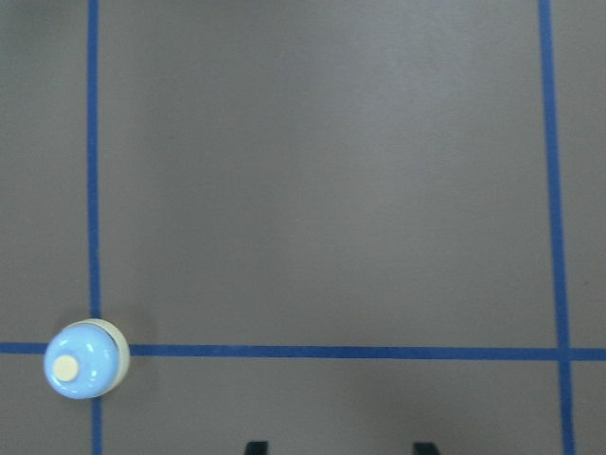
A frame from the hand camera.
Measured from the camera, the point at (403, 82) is 37.4 cm away.
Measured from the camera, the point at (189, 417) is 37.5 cm away.
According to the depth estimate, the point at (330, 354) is 36.8 cm from the camera.
